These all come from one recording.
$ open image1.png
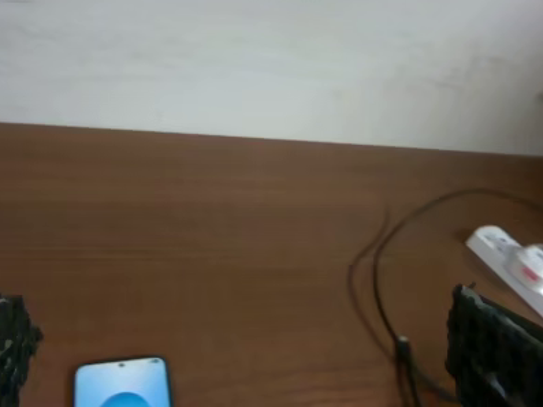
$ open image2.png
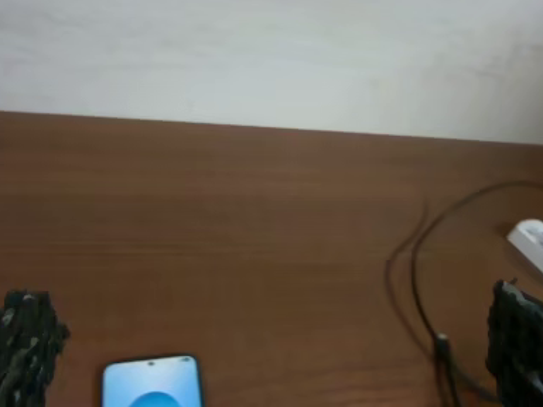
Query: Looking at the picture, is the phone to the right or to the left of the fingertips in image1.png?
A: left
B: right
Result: A
